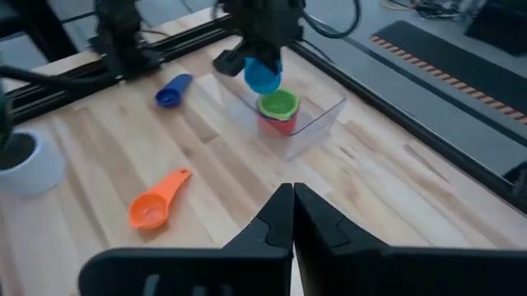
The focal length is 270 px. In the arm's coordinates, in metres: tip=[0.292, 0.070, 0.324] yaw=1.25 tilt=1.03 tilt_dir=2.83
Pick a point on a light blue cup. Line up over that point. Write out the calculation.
Light blue cup: at (262, 74)
Spot straight below the gripper: below the picture
Gap right in the picture: about -0.022 m
Gap up in the picture: about 0.349 m
Picture right, in the arm's axes = (cos(yaw), sin(yaw)) = (cos(1.25), sin(1.25)) = (0.315, 0.949)
Picture up, in the arm's axes = (-sin(yaw), cos(yaw)) = (-0.949, 0.315)
Move = gap right * picture right + gap up * picture up = -0.022 * (0.315, 0.949) + 0.349 * (-0.949, 0.315) = (-0.338, 0.089) m
Target = tip + move = (0.292, 0.070) + (-0.338, 0.089) = (-0.046, 0.159) m
Distance to move = sqrt((-0.338)^2 + 0.089^2) = 0.350 m
Lined up before the move (within 0.02 m)? 0.350 >= 0.02, so no
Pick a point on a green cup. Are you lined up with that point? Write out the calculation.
Green cup: at (278, 104)
Spot straight below the gripper: below the picture
Gap right in the picture: about 0.008 m
Gap up in the picture: about 0.344 m
Picture right, in the arm's axes = (cos(yaw), sin(yaw)) = (cos(1.25), sin(1.25)) = (0.315, 0.949)
Picture up, in the arm's axes = (-sin(yaw), cos(yaw)) = (-0.949, 0.315)
Move = gap right * picture right + gap up * picture up = 0.008 * (0.315, 0.949) + 0.344 * (-0.949, 0.315) = (-0.324, 0.116) m
Target = tip + move = (0.292, 0.070) + (-0.324, 0.116) = (-0.032, 0.186) m
Distance to move = sqrt((-0.324)^2 + 0.116^2) = 0.344 m
Lined up (within 0.02 m)? 0.344 >= 0.02, so no
